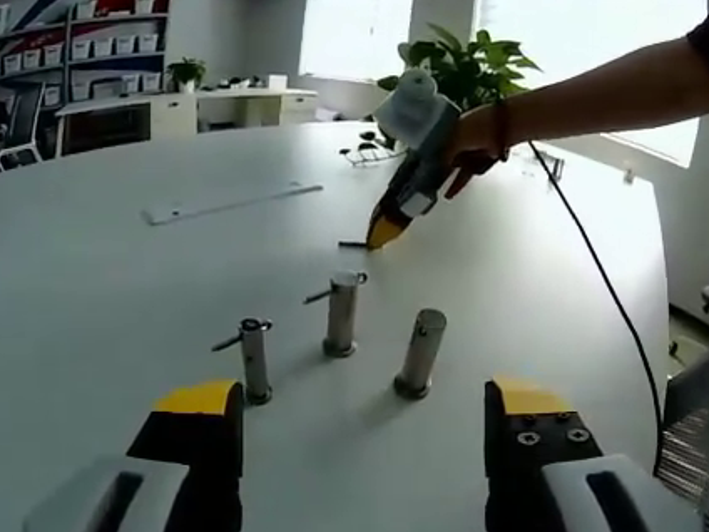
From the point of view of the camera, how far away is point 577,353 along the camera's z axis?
278 millimetres

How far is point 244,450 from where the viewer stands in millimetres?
184

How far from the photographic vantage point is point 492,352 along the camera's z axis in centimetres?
28.0

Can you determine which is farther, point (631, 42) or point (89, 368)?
point (631, 42)

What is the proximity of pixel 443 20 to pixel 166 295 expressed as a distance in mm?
2984

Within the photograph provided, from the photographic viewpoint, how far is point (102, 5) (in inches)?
121.43

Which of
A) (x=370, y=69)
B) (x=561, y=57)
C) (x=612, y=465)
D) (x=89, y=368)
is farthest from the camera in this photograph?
(x=370, y=69)

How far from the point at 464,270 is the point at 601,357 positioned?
0.188 m

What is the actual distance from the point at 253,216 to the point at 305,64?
4235 mm

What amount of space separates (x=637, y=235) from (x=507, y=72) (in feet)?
1.593

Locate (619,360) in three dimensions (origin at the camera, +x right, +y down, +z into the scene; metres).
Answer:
(0.257, 0.100, 0.267)

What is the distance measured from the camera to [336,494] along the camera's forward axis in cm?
16.8

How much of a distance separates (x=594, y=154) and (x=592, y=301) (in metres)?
2.123

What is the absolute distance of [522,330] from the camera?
0.307 m

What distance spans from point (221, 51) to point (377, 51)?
9.853ft

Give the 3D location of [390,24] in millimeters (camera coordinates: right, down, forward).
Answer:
(348, -2304, 2816)

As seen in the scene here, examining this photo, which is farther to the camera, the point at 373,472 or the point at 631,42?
the point at 631,42

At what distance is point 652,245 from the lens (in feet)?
1.810

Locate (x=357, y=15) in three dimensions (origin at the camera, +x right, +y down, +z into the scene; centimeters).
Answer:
(2.4, -263.3, 307.8)

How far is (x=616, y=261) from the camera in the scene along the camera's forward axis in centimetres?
46.0

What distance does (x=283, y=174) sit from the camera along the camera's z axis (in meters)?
0.639

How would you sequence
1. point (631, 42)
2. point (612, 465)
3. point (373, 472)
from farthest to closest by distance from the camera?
point (631, 42) → point (373, 472) → point (612, 465)

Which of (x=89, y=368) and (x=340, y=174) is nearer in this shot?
(x=89, y=368)
